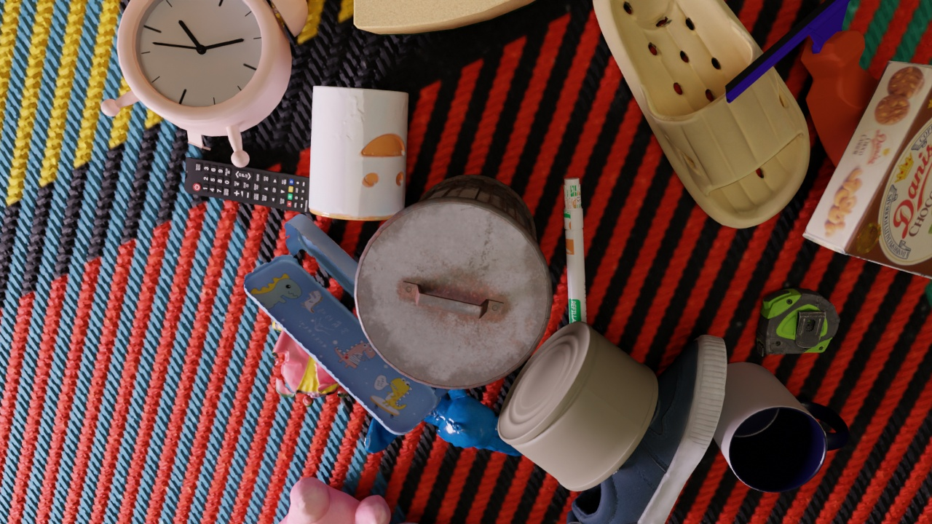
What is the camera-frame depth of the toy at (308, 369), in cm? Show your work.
Edges: (271, 321), (346, 395)
True span across the line of sight ≈ 10.1 cm
Span in pixels = √((346 − 271)² + (395 − 321)²) = 105 px
Focal length ≈ 670 px
Distance from the camera = focal length × true span / span in pixels = 670 × 10.1 / 105 = 64.4 cm
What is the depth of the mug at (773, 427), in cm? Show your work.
Edges: (727, 369), (845, 443)
True span across the line of sight ≈ 12.3 cm
Span in pixels = √((845 − 727)² + (443 − 369)²) = 139 px
Distance from the camera = focal length × true span / span in pixels = 670 × 12.3 / 139 = 59.3 cm
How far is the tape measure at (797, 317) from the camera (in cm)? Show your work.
Edges: (758, 321), (839, 321)
True span across the line of sight ≈ 7.3 cm
Span in pixels = 839 − 758 = 81 px
Distance from the camera = focal length × true span / span in pixels = 670 × 7.3 / 81 = 60.4 cm
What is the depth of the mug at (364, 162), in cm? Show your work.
Edges: (358, 88), (358, 220)
True span across the line of sight ≈ 11.3 cm
Span in pixels = 220 − 88 = 132 px
Distance from the camera = focal length × true span / span in pixels = 670 × 11.3 / 132 = 57.4 cm
